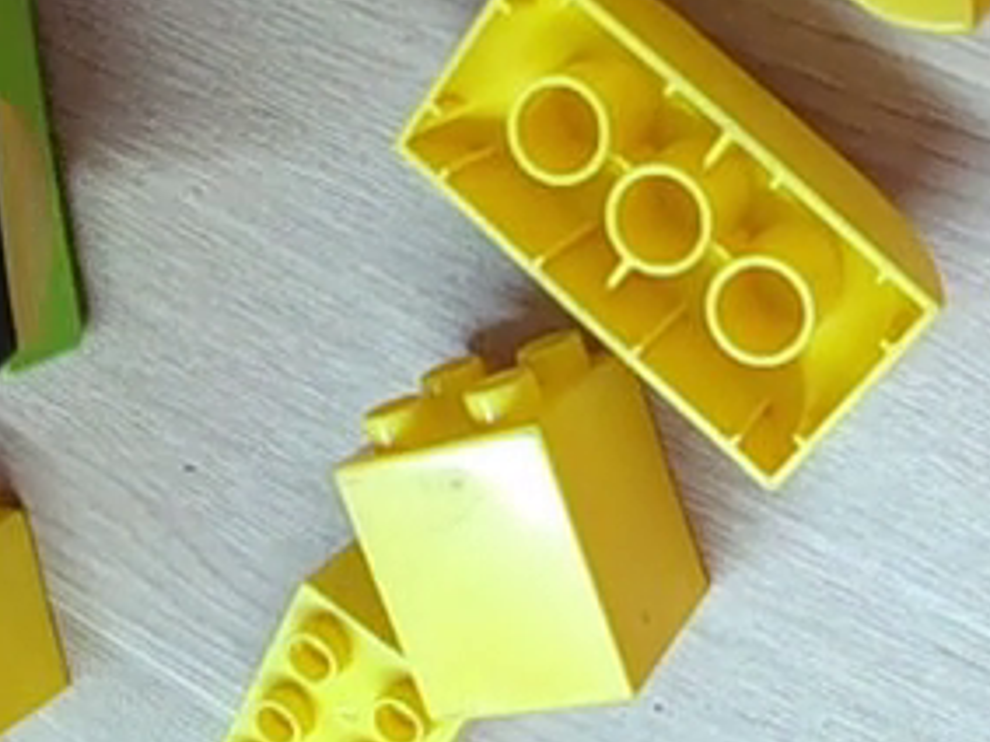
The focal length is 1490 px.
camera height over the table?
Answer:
18.2 centimeters.
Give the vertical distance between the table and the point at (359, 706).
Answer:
1.9 centimeters.
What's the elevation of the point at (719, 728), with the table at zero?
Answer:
0.0 centimeters.
